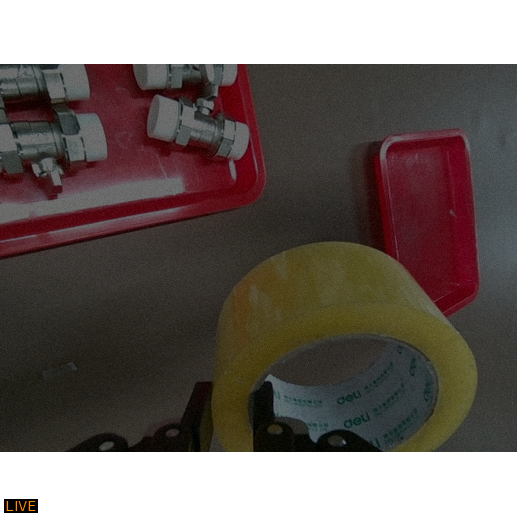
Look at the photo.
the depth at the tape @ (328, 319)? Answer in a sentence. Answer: I'd say 12.9 cm.
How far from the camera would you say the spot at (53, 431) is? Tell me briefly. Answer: Close to 34.4 cm.
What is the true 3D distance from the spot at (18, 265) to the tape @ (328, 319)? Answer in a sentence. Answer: It's about 31.3 cm.
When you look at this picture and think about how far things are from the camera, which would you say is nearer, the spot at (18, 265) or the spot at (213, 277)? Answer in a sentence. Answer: The spot at (18, 265) is closest.
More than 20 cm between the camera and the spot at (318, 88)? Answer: yep
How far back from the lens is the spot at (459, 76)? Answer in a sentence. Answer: I'd say 73.1 cm.
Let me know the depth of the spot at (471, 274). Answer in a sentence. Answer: Its depth is about 74.3 cm.
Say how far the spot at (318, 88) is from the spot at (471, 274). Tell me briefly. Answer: About 49.8 cm apart.
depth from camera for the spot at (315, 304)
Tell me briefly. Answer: 13.0 cm from the camera.
